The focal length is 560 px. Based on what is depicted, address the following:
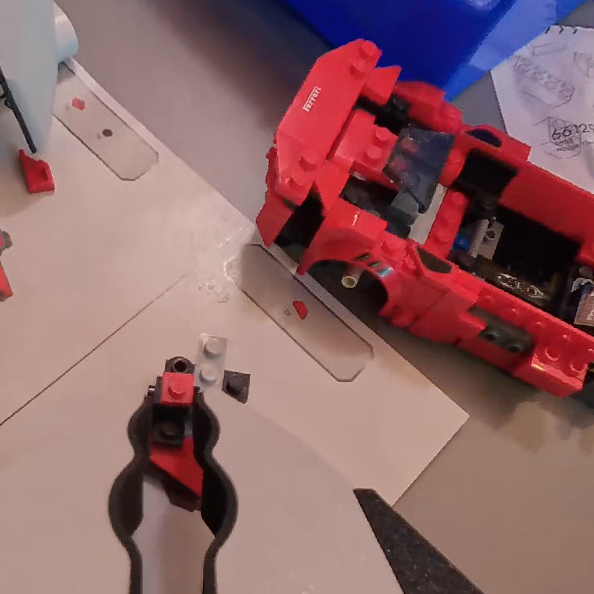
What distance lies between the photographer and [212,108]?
8.56 inches

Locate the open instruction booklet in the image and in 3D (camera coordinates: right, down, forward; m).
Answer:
[92,271], at (-0.063, -0.007, 0.168)

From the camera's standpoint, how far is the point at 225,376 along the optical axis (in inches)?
6.27

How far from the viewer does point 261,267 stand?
18.8 cm

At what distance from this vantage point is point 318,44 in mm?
249

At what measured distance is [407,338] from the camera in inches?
7.56

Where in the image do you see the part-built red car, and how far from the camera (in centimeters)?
(489, 257), 21.1 centimeters

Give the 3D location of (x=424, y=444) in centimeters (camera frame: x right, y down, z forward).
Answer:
(3.7, 4.6, 17.3)

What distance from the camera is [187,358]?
6.44 inches

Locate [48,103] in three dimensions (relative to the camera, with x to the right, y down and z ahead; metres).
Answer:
(-0.074, -0.055, 0.170)

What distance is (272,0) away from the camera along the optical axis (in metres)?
0.255

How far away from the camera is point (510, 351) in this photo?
0.185 m
